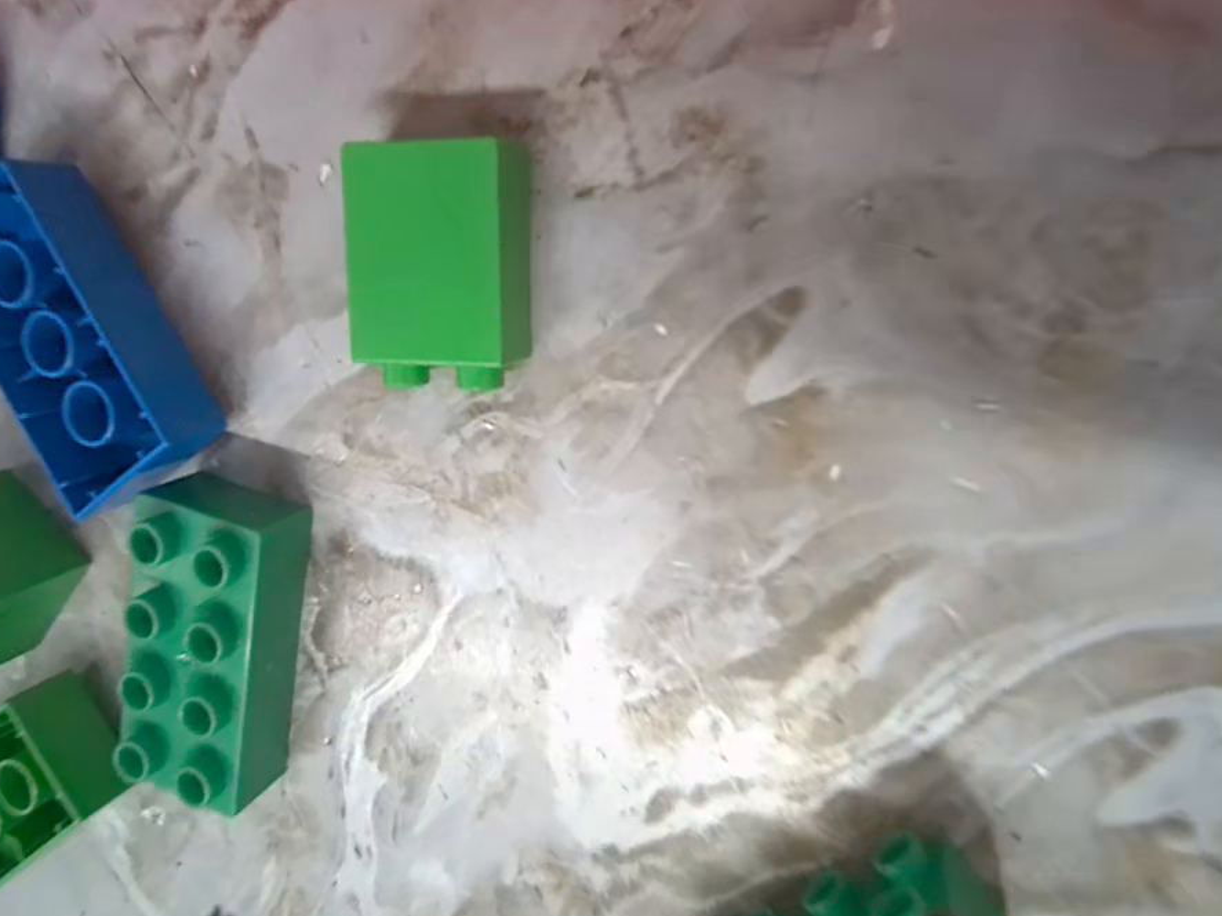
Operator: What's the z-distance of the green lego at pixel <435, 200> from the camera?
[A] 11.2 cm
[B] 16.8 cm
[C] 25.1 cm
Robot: [B] 16.8 cm
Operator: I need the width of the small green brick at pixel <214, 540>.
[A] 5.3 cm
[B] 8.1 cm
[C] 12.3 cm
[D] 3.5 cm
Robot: [D] 3.5 cm
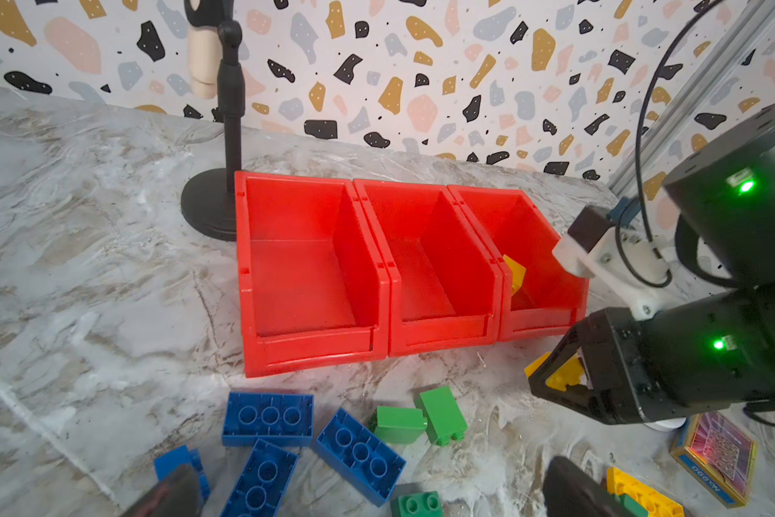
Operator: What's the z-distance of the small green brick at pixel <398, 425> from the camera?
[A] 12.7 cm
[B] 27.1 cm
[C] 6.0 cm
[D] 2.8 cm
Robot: [B] 27.1 cm
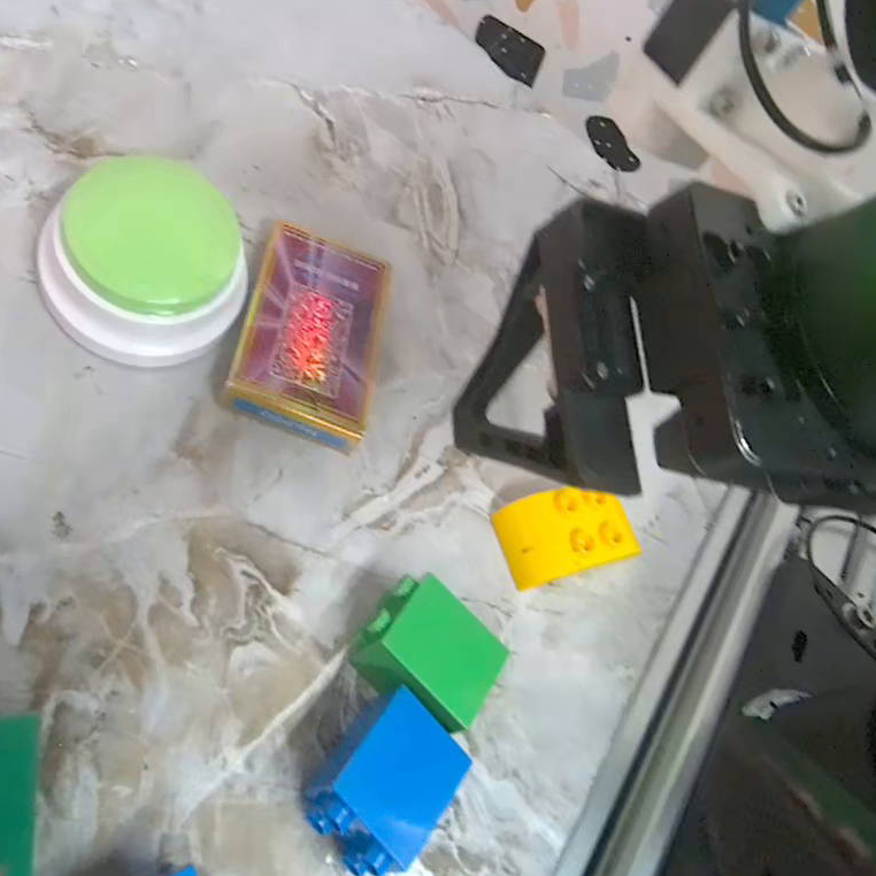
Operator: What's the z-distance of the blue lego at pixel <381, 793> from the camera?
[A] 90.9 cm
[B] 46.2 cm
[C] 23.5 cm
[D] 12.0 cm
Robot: [C] 23.5 cm
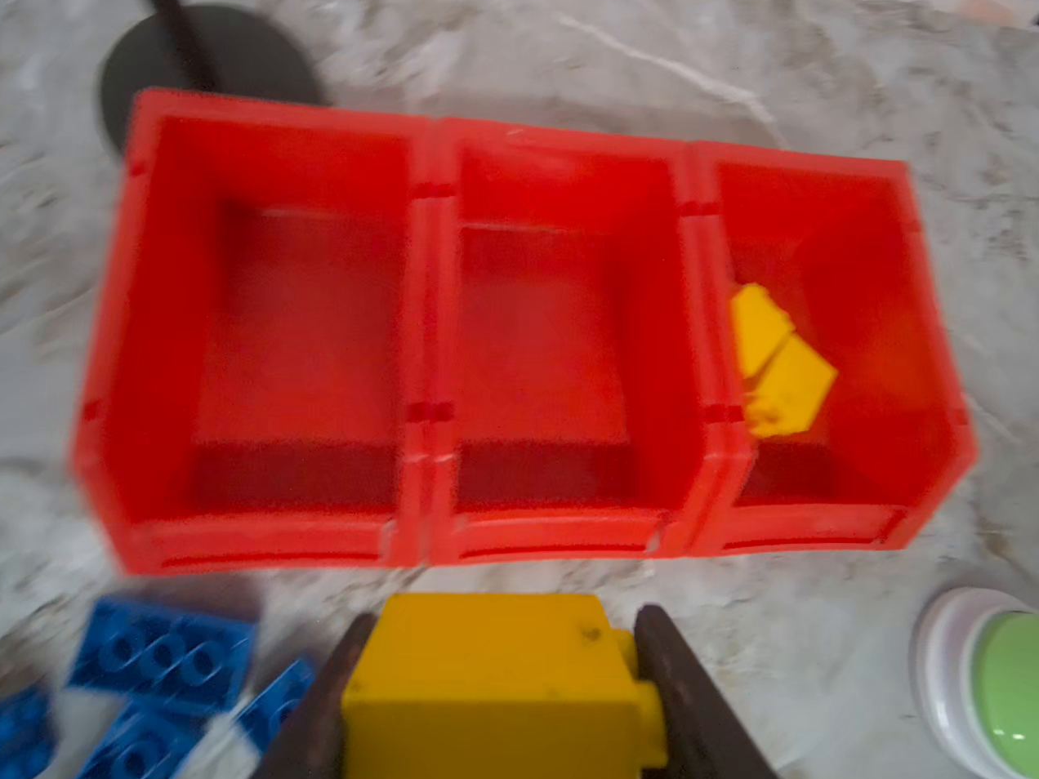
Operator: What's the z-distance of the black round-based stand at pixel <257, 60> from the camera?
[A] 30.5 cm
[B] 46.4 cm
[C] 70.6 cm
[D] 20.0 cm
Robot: [A] 30.5 cm
